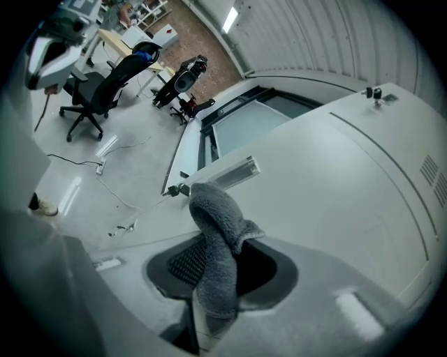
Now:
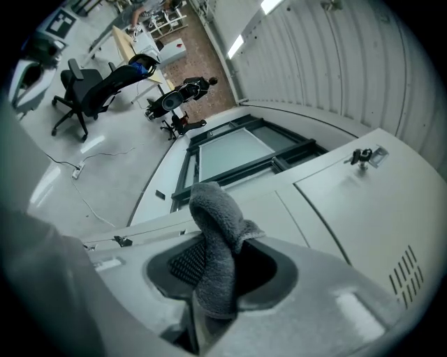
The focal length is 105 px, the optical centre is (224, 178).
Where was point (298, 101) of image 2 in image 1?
[308, 66]
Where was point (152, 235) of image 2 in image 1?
[213, 173]
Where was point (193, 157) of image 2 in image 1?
[208, 137]
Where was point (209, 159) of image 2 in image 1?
[225, 136]
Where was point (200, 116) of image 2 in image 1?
[207, 96]
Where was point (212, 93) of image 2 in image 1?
[215, 70]
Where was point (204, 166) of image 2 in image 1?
[221, 145]
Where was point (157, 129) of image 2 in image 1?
[167, 116]
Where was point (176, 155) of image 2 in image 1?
[191, 138]
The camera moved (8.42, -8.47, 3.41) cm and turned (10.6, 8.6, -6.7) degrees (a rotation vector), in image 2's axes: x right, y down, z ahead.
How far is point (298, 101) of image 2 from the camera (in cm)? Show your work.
In image 1: (308, 66)
Lens distortion: too large to triangulate
Depth by eye ≈ 143.2 cm
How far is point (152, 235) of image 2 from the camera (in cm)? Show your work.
In image 1: (213, 173)
Lens distortion: too large to triangulate
Depth by eye ≈ 16.3 cm
